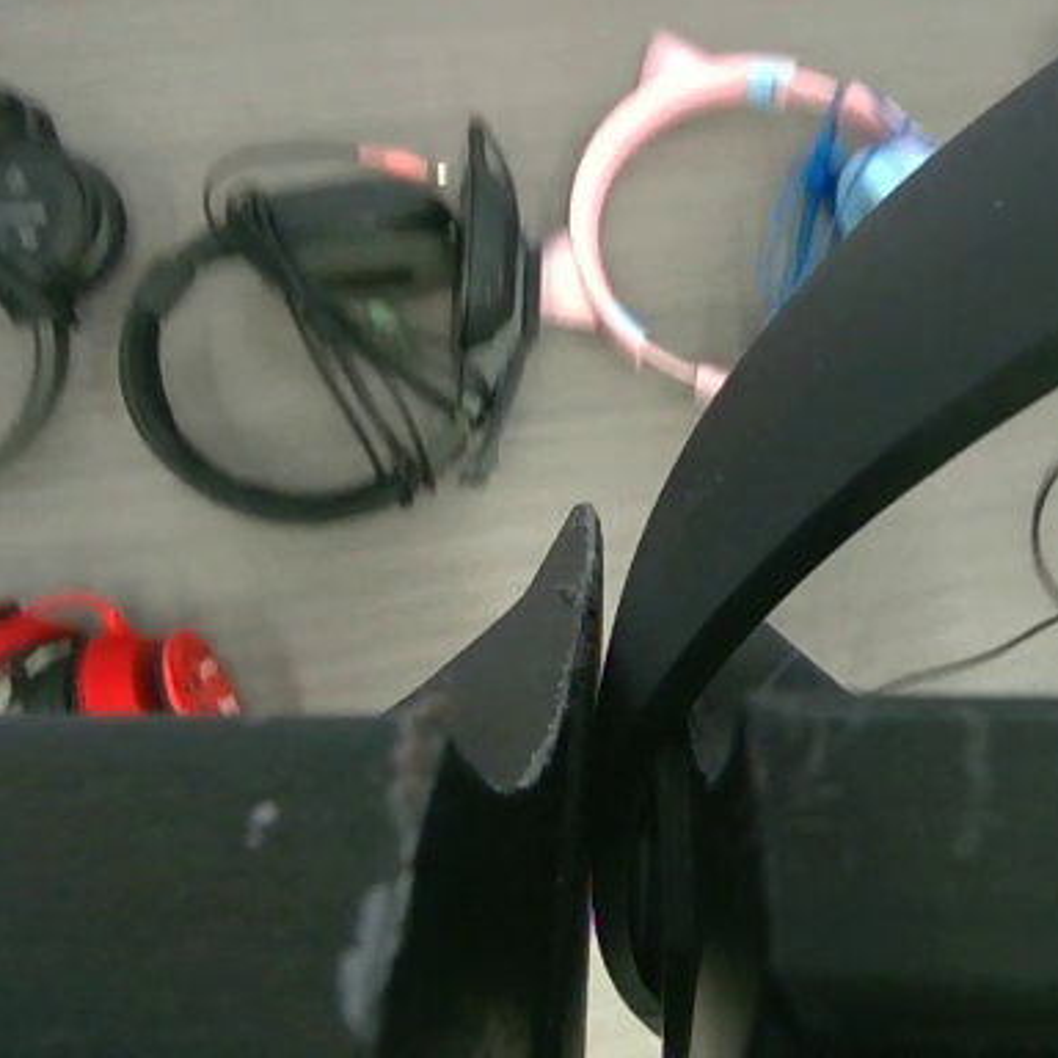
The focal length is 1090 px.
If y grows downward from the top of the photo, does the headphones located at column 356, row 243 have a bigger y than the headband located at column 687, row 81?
yes

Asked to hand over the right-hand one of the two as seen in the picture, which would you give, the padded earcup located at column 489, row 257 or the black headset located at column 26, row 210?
the padded earcup

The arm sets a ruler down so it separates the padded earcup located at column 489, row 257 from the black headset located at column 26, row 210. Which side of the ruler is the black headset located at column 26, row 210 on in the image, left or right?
left

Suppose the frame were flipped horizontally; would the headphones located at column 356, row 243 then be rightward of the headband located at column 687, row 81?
yes

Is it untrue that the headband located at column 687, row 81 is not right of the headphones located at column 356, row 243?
yes

